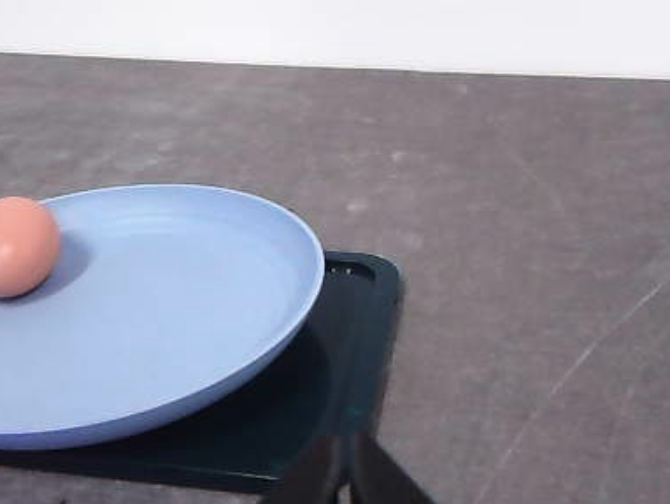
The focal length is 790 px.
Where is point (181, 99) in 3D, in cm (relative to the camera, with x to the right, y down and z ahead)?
(-12.7, -12.6, 66.0)

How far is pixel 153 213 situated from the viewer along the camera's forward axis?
0.432 m

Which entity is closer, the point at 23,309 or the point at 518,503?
the point at 518,503

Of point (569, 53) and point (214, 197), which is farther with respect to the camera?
point (569, 53)

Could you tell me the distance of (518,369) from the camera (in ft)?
1.129

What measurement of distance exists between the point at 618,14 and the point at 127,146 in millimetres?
416

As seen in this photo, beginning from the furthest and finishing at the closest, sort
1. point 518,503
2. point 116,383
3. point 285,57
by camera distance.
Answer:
point 285,57 → point 116,383 → point 518,503

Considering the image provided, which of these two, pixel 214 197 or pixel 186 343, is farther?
pixel 214 197

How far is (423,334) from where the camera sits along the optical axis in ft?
1.210

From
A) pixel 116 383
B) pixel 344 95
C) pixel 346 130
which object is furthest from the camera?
pixel 344 95

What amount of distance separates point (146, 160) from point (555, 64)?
37.0 centimetres

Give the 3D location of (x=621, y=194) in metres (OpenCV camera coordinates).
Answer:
(0.179, -0.036, 0.496)

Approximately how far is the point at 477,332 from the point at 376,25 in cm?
41.7

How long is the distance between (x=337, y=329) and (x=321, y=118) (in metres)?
0.291

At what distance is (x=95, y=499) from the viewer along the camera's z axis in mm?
284

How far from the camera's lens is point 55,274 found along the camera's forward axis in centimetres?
39.7

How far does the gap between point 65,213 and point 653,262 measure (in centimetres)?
31.3

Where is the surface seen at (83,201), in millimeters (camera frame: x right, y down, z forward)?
(-135, -27, 429)

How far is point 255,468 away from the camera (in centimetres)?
28.7

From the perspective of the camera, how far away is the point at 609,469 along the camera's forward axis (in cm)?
29.3

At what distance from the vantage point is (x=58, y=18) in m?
0.757

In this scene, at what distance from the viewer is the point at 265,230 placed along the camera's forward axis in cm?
40.3

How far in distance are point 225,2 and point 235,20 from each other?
0.017 meters
